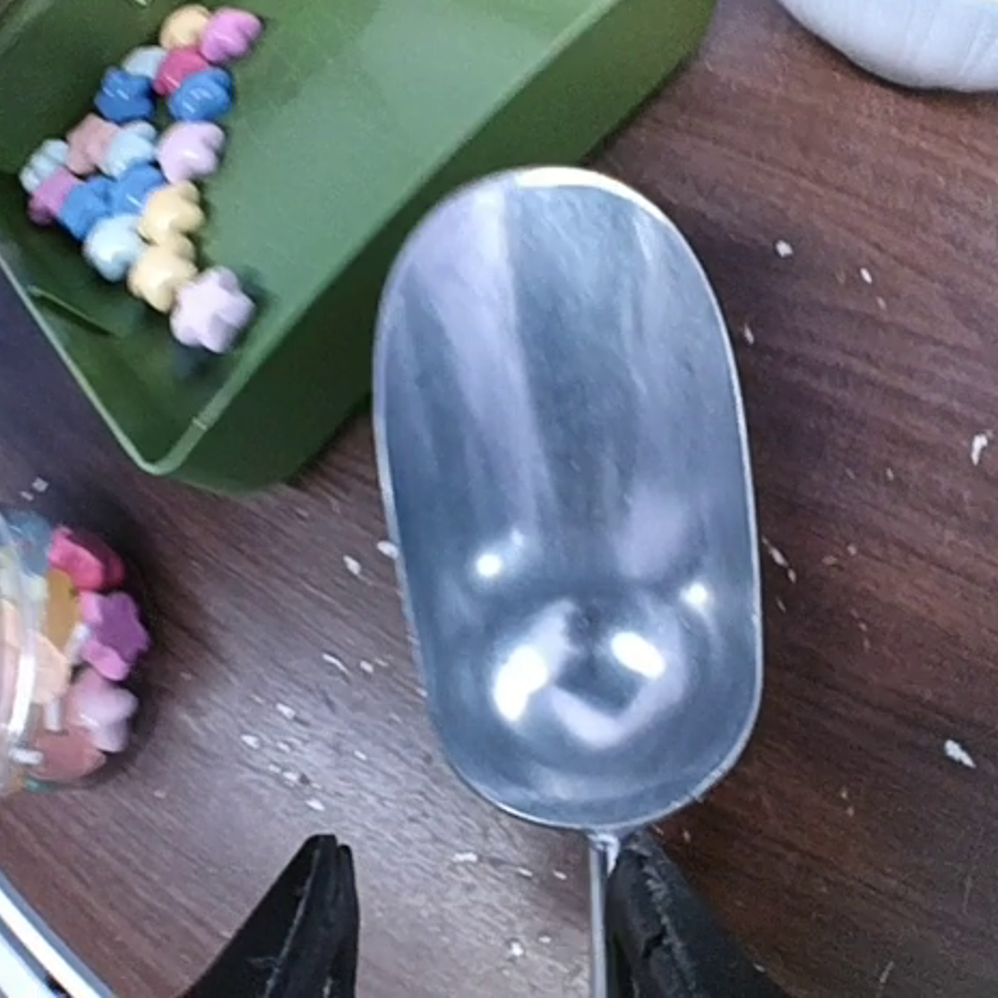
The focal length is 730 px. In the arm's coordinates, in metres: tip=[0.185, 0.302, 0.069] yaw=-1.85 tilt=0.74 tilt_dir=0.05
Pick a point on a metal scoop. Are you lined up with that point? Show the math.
Metal scoop: pixel (563, 428)
Where the gripper would land if lowered vertically: (521, 830)
Offset right in the image ≈ 0.014 m
Offset up in the image ≈ 0.065 m
Image right, in the arm's axes = (cos(yaw), sin(yaw)) = (cos(-1.85), sin(-1.85)) = (-0.276, -0.961)
Image up, in the arm's axes = (-sin(yaw), cos(yaw)) = (0.961, -0.276)
Move = offset right × image right + offset up × image up = 0.014 × (-0.276, -0.961) + 0.065 × (0.961, -0.276) = (0.059, -0.031) m
Goal = tip + move = (0.185, 0.302) + (0.059, -0.031) = (0.244, 0.271) m
Distance to move = √(0.059² + (-0.031)²) = 0.067 m
Lined up (within 0.02 m)? 0.067 ≥ 0.02, so no
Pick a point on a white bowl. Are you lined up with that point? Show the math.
White bowl: pixel (919, 26)
Where the gripper would land if lowered vertically: (521, 830)
Offset right in the image ≈ 0.100 m
Offset up in the image ≈ 0.149 m
Image right, in the arm's axes = (cos(yaw), sin(yaw)) = (cos(-1.85), sin(-1.85)) = (-0.276, -0.961)
Image up, in the arm's axes = (-sin(yaw), cos(yaw)) = (0.961, -0.276)
Move = offset right × image right + offset up × image up = 0.100 × (-0.276, -0.961) + 0.149 × (0.961, -0.276) = (0.116, -0.137) m
Goal = tip + move = (0.185, 0.302) + (0.116, -0.137) = (0.301, 0.165) m
Distance to move = √(0.116² + (-0.137)²) = 0.180 m
Lined up (within 0.02 m)? 0.180 ≥ 0.02, so no
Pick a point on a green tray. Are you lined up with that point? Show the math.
Green tray: pixel (395, 84)
Where the gripper would land if lowered vertically: (521, 830)
Offset right in the image ≈ -0.037 m
Offset up in the image ≈ 0.201 m
Image right, in the arm's axes = (cos(yaw), sin(yaw)) = (cos(-1.85), sin(-1.85)) = (-0.276, -0.961)
Image up, in the arm's axes = (-sin(yaw), cos(yaw)) = (0.961, -0.276)
Move = offset right × image right + offset up × image up = -0.037 × (-0.276, -0.961) + 0.201 × (0.961, -0.276) = (0.203, -0.020) m
Goal = tip + move = (0.185, 0.302) + (0.203, -0.020) = (0.388, 0.282) m
Distance to move = √(0.203² + (-0.020)²) = 0.204 m
Lined up (within 0.02 m)? 0.204 ≥ 0.02, so no
